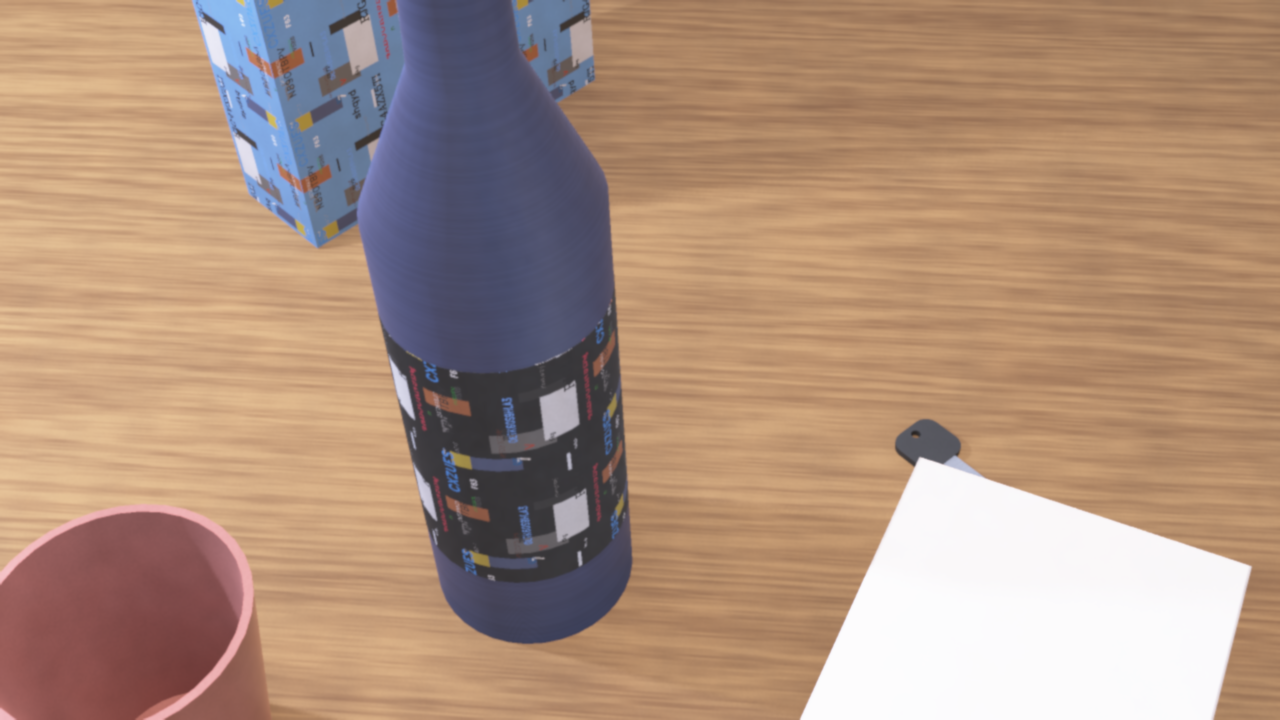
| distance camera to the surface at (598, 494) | 52.2 cm |
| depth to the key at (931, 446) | 62.0 cm |
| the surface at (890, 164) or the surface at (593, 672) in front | the surface at (593, 672) |
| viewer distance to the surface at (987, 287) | 68.7 cm |
